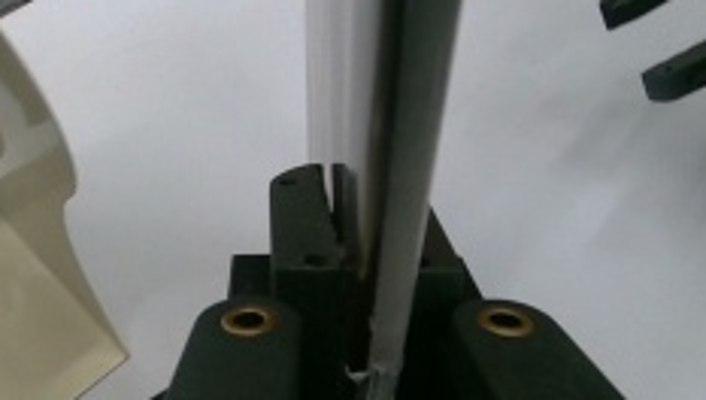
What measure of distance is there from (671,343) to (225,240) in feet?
0.75

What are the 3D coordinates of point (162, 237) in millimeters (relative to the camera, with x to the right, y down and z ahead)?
(-101, 20, 338)

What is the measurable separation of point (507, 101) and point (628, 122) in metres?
0.08

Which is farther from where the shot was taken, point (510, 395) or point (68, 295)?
point (68, 295)

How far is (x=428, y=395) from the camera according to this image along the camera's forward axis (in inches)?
3.47

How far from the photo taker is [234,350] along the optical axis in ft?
0.23

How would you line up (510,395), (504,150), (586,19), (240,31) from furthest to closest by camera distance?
(586,19)
(240,31)
(504,150)
(510,395)

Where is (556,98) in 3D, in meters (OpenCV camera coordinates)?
(0.129, -0.065, 0.440)

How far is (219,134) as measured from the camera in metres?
0.39

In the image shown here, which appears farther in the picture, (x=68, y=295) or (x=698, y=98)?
(x=698, y=98)

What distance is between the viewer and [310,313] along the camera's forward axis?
84mm

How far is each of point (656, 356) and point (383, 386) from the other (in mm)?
288

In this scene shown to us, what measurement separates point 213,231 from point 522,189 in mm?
177

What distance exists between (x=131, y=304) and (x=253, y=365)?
264 mm

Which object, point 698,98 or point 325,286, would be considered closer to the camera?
point 325,286

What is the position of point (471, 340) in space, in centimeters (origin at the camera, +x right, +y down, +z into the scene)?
(1.3, 1.6, 7.5)

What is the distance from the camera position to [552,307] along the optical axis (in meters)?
0.34

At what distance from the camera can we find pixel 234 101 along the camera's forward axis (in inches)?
16.03

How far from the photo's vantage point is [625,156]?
413 mm

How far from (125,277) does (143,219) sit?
3.7 centimetres

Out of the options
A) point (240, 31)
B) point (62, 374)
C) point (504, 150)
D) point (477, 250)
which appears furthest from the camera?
point (240, 31)

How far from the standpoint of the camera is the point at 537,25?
0.49m

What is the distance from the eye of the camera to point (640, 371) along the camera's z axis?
1.051 feet
